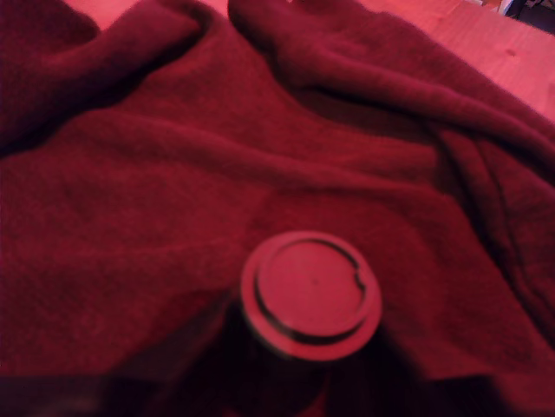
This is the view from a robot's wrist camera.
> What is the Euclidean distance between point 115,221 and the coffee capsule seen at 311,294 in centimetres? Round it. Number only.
8
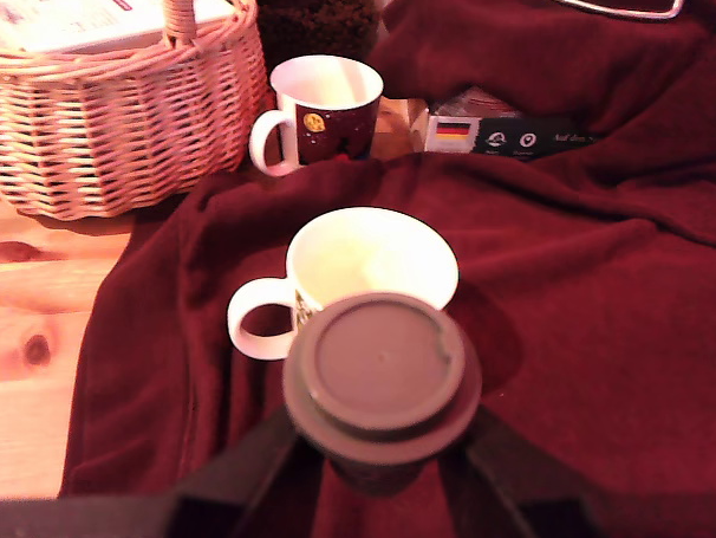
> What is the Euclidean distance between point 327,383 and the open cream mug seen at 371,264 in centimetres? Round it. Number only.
21
